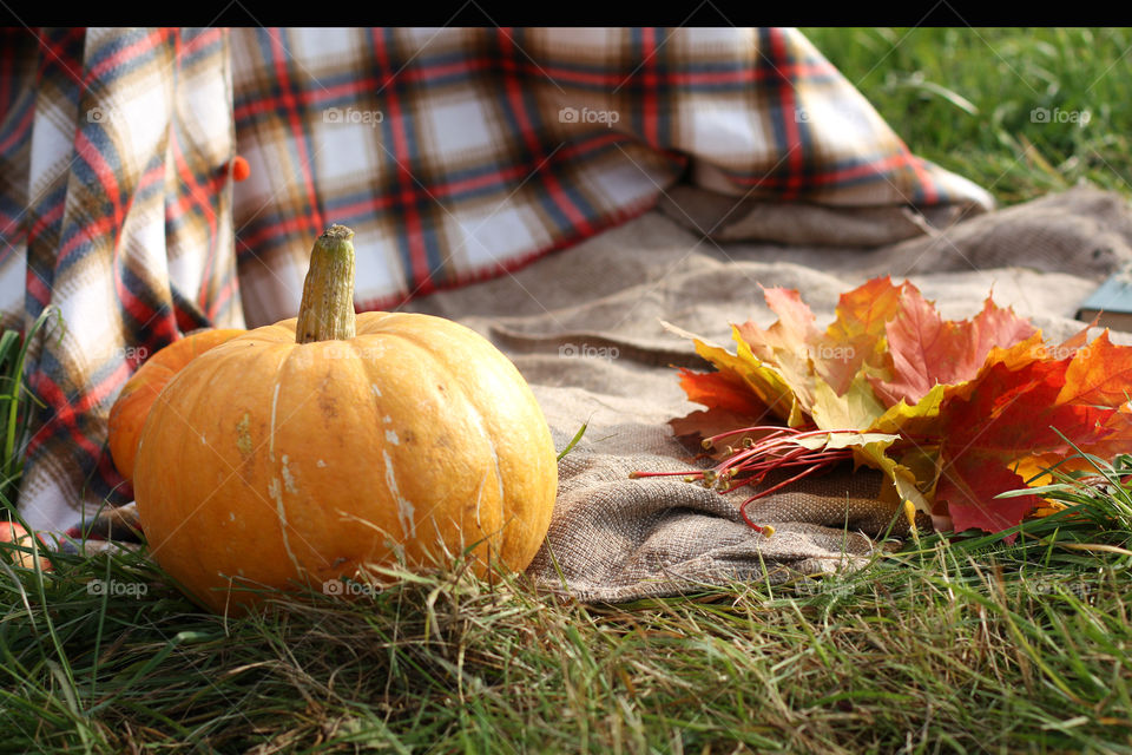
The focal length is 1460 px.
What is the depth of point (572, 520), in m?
0.899
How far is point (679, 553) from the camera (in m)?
0.877
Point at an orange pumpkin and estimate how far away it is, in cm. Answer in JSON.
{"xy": [340, 448], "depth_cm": 79.7}
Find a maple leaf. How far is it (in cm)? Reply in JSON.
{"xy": [942, 346], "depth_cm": 92.1}
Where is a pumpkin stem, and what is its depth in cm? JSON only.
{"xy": [328, 289], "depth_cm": 84.8}
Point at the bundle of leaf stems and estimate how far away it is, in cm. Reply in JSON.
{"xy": [762, 463], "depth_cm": 94.0}
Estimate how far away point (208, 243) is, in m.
1.210
